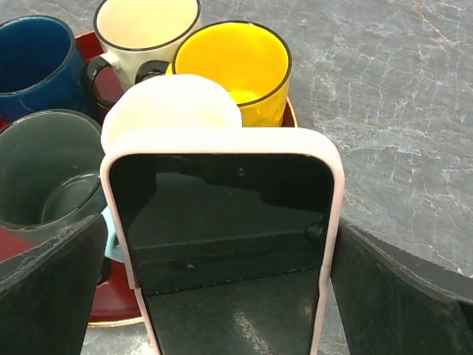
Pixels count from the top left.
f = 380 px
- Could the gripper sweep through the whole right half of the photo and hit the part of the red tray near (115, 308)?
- no
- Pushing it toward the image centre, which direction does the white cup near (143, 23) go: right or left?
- right
